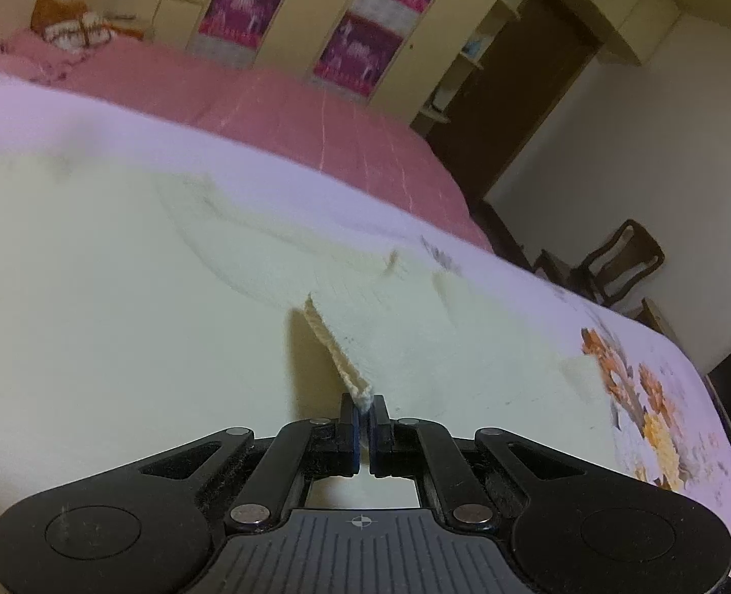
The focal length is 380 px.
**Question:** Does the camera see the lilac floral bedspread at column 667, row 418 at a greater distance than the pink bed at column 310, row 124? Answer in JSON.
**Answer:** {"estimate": false}

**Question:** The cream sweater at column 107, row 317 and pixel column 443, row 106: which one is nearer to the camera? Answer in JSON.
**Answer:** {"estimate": "cream sweater at column 107, row 317"}

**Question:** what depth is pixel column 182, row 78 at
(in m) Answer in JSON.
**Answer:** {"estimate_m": 1.063}

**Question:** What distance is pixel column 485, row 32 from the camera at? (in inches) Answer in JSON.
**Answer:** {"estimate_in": 83.1}

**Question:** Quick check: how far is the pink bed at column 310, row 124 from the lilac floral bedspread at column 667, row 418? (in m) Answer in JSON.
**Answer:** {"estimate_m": 1.193}

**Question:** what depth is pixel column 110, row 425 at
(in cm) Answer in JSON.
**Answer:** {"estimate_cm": 10.0}

